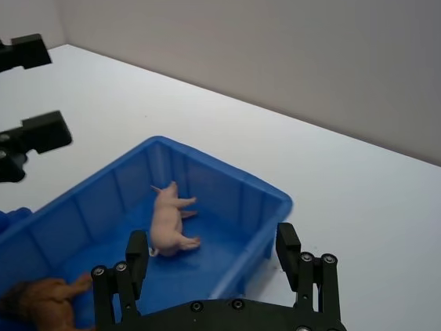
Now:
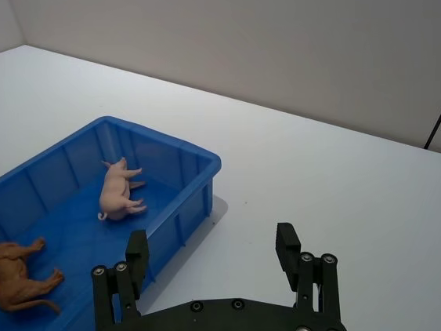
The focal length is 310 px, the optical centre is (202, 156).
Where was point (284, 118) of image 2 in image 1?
[346, 142]
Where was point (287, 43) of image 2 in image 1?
[358, 61]
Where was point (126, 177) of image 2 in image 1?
[178, 207]
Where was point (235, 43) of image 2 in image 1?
[295, 57]
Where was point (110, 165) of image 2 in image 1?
[159, 191]
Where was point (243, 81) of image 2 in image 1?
[301, 98]
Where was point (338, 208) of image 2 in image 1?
[421, 261]
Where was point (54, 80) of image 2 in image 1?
[96, 84]
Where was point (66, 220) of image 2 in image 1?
[112, 251]
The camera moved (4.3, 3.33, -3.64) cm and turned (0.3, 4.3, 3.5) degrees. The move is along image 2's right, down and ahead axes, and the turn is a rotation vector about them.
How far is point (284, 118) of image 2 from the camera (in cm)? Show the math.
Same point in image 1: (346, 142)
Lens distortion: small
Without the rotation = (346, 142) rotated by (-0.3, -4.3, -3.5) degrees = (318, 136)
Disparity in x = 318 − 284 = 34 px
Pixels from centre = 318 − 202 = 116 px
Depth = (focal length × move right − pixels from centre × move ahead) ÷ disparity = (310 × 4.3 − 116 × (-3.64)) ÷ 34 = (1333 − (-422.24)) ÷ 34 = 1755.24 ÷ 34 = 51.6 cm
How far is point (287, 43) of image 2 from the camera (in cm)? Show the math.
Same point in image 1: (358, 61)
Lens distortion: small
Without the rotation = (358, 61) rotated by (-0.3, -4.3, -3.5) degrees = (324, 58)
Disparity in x = 324 − 287 = 37 px
Pixels from centre = 324 − 202 = 122 px
Depth = (focal length × move right − pixels from centre × move ahead) ÷ disparity = (310 × 4.3 − 122 × (-3.64)) ÷ 37 = (1333 − (-444.08)) ÷ 37 = 1777.08 ÷ 37 = 48.0 cm
